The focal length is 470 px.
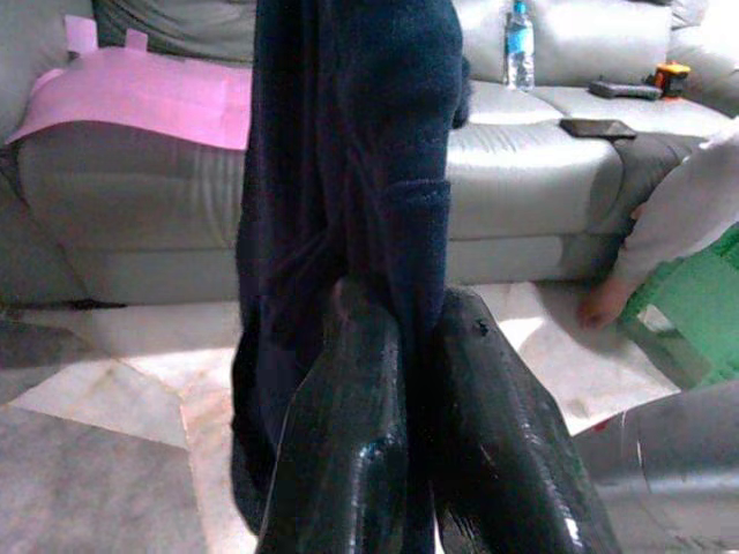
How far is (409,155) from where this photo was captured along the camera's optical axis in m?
0.077

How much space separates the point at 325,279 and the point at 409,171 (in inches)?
1.87

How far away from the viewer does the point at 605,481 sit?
0.349 metres

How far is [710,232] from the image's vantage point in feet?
2.960

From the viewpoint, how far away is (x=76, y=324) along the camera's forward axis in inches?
35.84

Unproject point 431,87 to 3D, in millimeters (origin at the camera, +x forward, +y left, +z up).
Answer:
(76, -10, 32)

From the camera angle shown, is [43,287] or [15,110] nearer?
[15,110]

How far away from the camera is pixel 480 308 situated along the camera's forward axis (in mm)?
76

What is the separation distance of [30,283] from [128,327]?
184 millimetres

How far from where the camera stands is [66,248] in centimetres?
79.2

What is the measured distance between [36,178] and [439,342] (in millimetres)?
810

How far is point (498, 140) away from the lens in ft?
3.080

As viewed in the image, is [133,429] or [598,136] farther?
[598,136]

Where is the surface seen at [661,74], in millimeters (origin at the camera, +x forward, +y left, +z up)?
(1410, -892, 628)

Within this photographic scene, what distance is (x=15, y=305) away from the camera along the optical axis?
35.17 inches

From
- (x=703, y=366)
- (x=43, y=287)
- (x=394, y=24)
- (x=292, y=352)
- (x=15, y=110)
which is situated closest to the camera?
(x=394, y=24)

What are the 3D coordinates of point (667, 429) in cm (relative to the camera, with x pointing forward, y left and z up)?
(31.5, -20.3, -10.4)

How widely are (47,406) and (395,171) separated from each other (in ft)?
3.117

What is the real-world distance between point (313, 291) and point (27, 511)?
835mm

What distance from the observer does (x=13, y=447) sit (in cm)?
75.0

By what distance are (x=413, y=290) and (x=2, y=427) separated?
95.9 cm

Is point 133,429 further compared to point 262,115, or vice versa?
point 133,429

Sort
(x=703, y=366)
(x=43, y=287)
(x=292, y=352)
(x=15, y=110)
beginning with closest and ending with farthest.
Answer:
(x=292, y=352)
(x=15, y=110)
(x=43, y=287)
(x=703, y=366)
